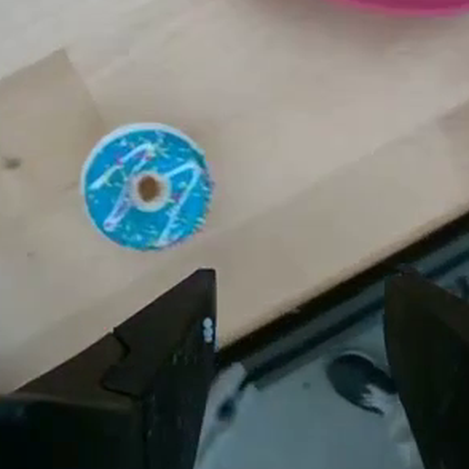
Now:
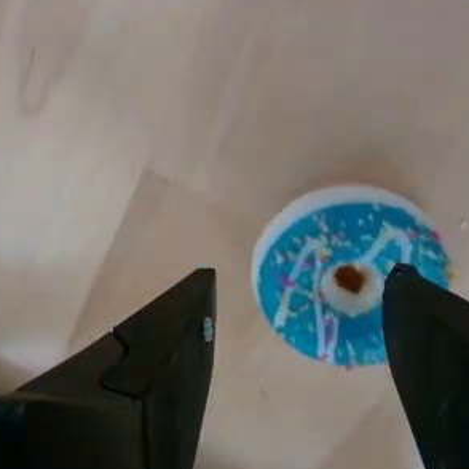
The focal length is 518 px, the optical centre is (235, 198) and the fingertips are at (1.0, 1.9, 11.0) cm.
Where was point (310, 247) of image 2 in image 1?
[144, 146]
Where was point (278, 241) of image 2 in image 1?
[128, 132]
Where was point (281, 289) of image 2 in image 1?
[110, 164]
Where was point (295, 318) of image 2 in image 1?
[109, 187]
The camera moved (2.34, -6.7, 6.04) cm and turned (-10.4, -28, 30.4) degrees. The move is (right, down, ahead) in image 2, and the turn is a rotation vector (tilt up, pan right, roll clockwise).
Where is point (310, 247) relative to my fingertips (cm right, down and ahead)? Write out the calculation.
Match in image 1: (144, 146)
Lens distortion: small
With the camera's turn undone = (144, 146) rotated by (10.4, 28, -30.4) degrees = (351, 36)
Disparity in y = 36 - 247 = -211 px
Pixels from centre = 36 - 198 = -162 px
Depth = (focal length * move down - pixels from centre * move ahead) / disparity = (518 * (-6.7) - (-162) * 6.04) / (-211) = (-3470.6 - (-978.48)) / (-211) = -2492.12 / (-211) = 11.8 cm
Right of the camera = (x - centre x) * depth / focal length = (310 - 235) * 11.8 / 518 = 1.7 cm
Down from the camera = (y - centre y) * depth / focal length = (247 - 198) * 11.8 / 518 = 1.1 cm
Offset = (right, down, depth) - fingertips = (1.7, 1.1, 11.8) - (1.0, 1.9, 11.0) = (0.7, -0.8, 0.8) cm
Between the fingers? maybe
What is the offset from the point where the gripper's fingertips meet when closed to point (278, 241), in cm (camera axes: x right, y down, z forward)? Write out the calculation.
Match in image 1: (128, 132)
Lens distortion: small
With the camera's turn undone = (128, 132) rotated by (10.4, 28, -30.4) degrees = (330, 34)
Disparity in y = 34 - 241 = -207 px
Pixels from centre = 34 - 198 = -164 px
Depth = (focal length * move down - pixels from centre * move ahead) / disparity = (518 * (-6.7) - (-164) * 6.04) / (-207) = (-3470.6 - (-990.56)) / (-207) = -2480.04 / (-207) = 12.0 cm
Right of the camera = (x - centre x) * depth / focal length = (278 - 235) * 12.0 / 518 = 1.0 cm
Down from the camera = (y - centre y) * depth / focal length = (241 - 198) * 12.0 / 518 = 1.0 cm
Offset = (right, down, depth) - fingertips = (1.0, 1.0, 12.0) - (1.0, 1.9, 11.0) = (0.0, -0.9, 1.0) cm
Between the fingers? maybe
